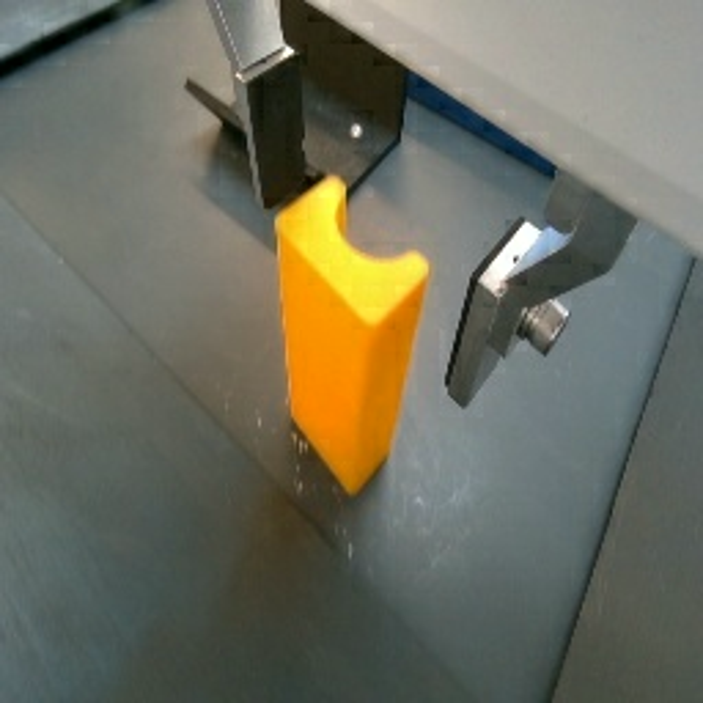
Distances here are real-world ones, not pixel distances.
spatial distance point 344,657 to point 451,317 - 16.2 cm
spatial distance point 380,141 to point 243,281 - 13.8 cm
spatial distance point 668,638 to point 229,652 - 15.6 cm
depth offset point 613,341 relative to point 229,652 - 13.0 cm
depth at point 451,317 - 26.1 cm
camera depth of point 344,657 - 14.6 cm
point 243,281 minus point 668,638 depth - 11.1 cm
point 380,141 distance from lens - 32.5 cm
